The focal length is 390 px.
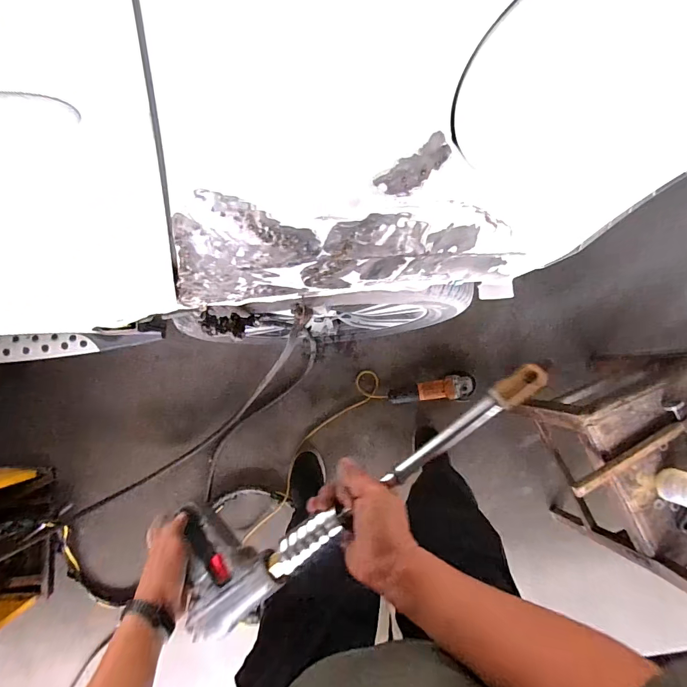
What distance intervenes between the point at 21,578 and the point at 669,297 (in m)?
2.37

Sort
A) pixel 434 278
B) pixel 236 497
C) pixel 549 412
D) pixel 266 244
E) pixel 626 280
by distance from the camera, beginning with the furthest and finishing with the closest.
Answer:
pixel 626 280, pixel 236 497, pixel 549 412, pixel 434 278, pixel 266 244

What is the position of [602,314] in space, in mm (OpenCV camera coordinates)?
(973, -110, 1453)

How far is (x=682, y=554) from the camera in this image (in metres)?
0.87

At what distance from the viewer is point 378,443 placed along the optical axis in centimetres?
133.9

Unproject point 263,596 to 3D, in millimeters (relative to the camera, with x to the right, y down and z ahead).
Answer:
(-100, 317, 484)

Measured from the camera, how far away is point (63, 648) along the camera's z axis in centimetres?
125.9

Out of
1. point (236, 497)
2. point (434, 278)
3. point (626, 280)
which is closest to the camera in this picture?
point (434, 278)

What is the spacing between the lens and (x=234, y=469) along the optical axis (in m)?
1.30

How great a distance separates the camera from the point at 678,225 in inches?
51.98

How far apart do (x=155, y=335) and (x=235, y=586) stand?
732mm

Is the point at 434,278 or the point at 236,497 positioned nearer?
the point at 434,278

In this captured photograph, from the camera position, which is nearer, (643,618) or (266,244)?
(266,244)

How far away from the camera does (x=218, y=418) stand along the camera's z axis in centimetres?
131.5

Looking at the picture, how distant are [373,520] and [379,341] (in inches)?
36.79

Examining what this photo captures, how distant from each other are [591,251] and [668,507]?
3.040 feet

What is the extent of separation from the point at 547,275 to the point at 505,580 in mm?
1204

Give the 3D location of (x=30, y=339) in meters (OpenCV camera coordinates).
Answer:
(-0.819, -0.010, 1.010)

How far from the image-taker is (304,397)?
4.342ft

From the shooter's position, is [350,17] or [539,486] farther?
[539,486]

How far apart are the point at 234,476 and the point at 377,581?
3.364ft

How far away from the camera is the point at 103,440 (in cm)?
127.6

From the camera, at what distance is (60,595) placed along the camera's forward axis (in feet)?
4.02
